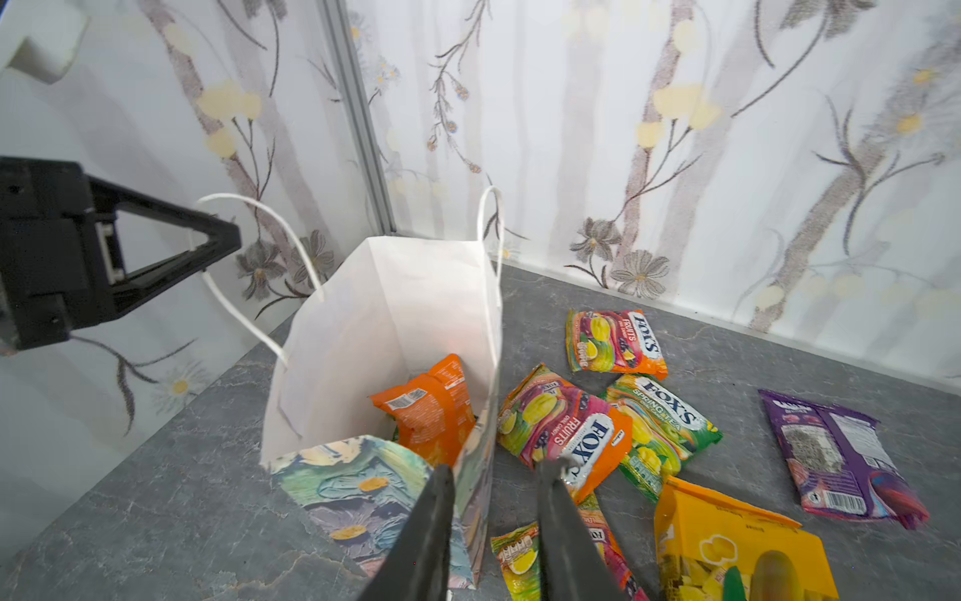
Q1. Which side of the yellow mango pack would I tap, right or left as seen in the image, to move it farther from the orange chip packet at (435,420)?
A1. Left

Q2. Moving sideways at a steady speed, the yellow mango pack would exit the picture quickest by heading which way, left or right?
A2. Right

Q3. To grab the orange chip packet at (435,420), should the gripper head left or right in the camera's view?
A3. Left

